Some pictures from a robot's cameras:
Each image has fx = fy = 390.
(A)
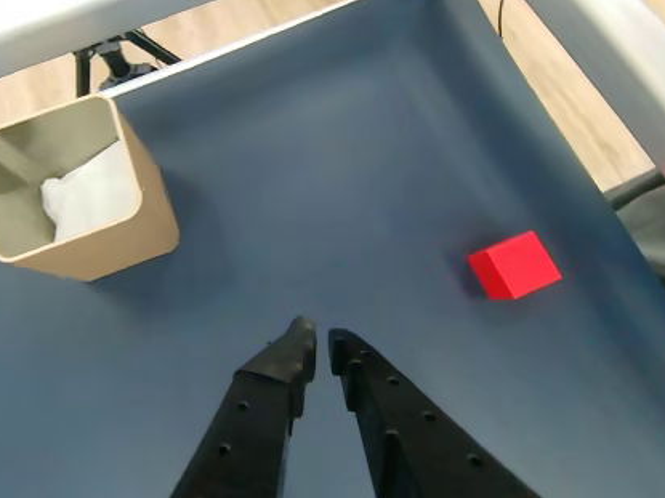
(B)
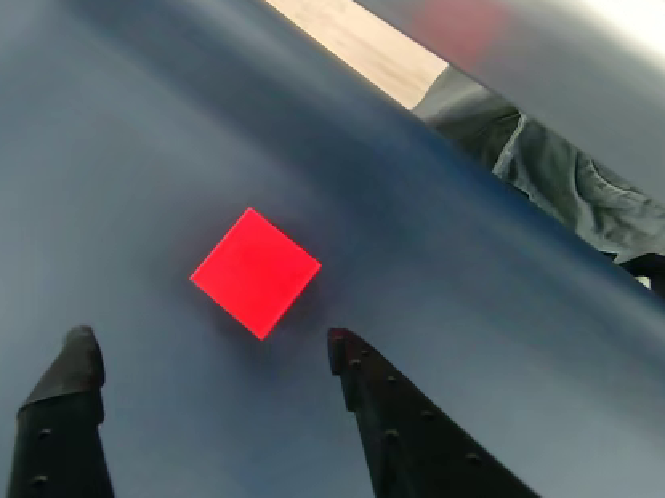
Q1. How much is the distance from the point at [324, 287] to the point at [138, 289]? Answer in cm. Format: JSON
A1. {"answer_cm": 7.0}

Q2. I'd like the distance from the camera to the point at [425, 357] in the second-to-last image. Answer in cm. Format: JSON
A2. {"answer_cm": 22.7}

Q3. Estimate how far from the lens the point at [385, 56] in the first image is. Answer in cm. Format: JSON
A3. {"answer_cm": 24.8}

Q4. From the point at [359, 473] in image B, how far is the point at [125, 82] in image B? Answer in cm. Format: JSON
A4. {"answer_cm": 17.1}

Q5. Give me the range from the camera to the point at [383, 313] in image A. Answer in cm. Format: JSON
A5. {"answer_cm": 22.8}

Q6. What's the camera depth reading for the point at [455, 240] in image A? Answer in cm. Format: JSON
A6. {"answer_cm": 23.8}

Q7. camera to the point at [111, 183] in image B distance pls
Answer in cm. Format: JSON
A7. {"answer_cm": 14.0}

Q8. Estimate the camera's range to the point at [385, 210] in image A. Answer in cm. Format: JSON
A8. {"answer_cm": 23.6}

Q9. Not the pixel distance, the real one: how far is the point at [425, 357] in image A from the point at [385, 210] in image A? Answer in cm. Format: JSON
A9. {"answer_cm": 8.2}

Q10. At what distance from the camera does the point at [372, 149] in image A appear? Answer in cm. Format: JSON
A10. {"answer_cm": 24.0}

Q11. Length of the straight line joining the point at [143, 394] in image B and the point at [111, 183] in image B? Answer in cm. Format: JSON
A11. {"answer_cm": 8.0}

